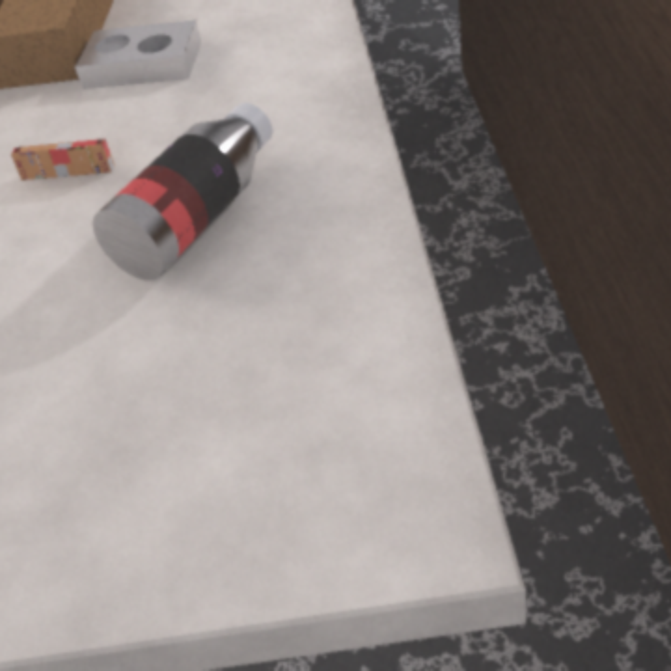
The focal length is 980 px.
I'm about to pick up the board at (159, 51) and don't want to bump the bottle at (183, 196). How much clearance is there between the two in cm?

11.6 cm

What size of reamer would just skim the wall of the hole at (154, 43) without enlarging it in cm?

2.8 cm

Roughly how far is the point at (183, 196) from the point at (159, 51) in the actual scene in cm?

22.5 cm

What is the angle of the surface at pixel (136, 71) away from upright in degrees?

1 degree

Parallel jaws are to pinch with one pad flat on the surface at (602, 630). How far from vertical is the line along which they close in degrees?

0 degrees

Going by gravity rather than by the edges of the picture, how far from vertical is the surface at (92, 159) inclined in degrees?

0 degrees

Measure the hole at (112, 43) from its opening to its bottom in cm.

0.4 cm

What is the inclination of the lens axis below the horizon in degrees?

44 degrees

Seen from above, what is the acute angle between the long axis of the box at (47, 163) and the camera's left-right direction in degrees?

3 degrees

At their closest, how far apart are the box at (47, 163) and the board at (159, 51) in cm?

10.7 cm

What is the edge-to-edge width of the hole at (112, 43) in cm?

2.8 cm

